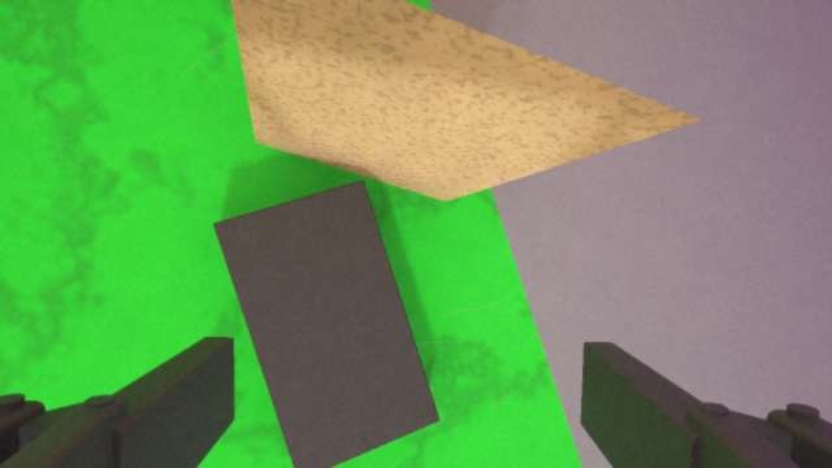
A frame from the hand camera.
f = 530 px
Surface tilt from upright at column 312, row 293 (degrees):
90
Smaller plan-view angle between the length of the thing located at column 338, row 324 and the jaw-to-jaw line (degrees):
71
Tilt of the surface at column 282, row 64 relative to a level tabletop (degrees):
90
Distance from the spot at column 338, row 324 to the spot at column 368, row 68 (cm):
14
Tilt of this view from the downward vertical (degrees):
15
